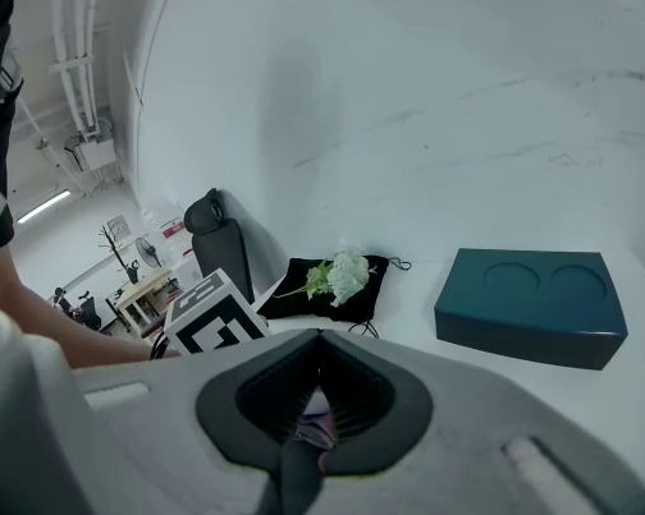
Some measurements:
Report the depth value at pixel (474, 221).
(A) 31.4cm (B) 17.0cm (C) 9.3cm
A
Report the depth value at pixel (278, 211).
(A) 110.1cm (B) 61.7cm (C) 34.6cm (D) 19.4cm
B
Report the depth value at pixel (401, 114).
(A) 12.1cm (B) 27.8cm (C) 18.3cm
B
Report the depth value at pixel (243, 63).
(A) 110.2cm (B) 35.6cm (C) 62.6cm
B
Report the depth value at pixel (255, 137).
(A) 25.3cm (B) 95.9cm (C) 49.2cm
C
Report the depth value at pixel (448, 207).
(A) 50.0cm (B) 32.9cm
B
